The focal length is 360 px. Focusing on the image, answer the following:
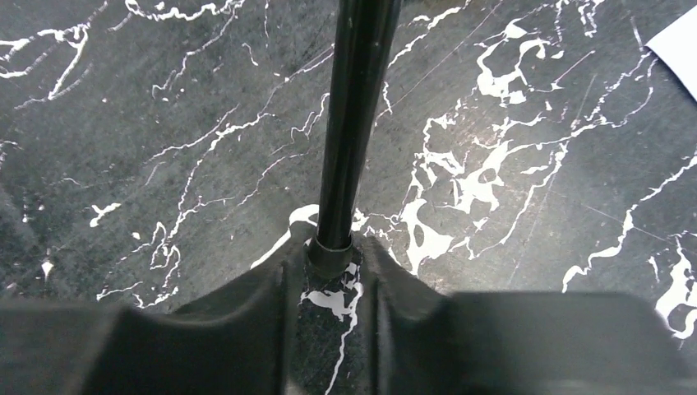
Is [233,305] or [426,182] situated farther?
[426,182]

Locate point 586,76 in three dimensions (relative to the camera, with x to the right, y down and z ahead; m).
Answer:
(0.116, -0.061, 0.172)

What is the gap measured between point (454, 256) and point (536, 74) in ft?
0.319

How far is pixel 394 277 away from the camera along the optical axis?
9.6 cm

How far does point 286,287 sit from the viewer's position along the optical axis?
0.364ft

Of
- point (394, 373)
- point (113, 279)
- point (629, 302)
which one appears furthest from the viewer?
point (113, 279)

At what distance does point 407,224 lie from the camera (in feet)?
0.539

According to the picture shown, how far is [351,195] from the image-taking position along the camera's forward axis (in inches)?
4.51

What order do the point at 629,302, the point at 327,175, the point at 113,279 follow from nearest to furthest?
1. the point at 629,302
2. the point at 327,175
3. the point at 113,279

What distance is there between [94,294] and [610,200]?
24.2cm

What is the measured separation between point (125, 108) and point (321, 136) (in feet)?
0.315

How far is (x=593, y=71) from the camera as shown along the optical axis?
0.172 metres

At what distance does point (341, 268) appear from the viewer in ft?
0.492

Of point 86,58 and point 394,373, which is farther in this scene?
point 86,58

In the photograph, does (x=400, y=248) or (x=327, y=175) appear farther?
(x=400, y=248)

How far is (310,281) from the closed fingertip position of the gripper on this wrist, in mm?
24

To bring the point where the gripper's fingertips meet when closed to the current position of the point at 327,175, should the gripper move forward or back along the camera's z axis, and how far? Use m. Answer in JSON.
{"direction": "back", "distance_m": 0.040}

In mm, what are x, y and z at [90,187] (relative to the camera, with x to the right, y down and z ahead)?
(-122, -7, 166)

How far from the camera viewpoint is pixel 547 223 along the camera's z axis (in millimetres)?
164

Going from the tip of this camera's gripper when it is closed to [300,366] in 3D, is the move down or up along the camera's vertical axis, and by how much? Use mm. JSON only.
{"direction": "down", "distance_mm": 56}

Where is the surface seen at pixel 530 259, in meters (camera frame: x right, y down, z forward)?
(0.083, 0.027, 0.162)

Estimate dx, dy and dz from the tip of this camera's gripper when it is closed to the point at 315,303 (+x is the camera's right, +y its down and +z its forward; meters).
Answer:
(-0.007, 0.028, 0.011)

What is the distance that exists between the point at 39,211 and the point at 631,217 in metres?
0.277

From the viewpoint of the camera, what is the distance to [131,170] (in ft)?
0.547

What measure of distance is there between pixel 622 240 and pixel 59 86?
0.278 m

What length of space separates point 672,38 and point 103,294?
29.8 cm

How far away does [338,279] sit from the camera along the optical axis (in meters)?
0.161
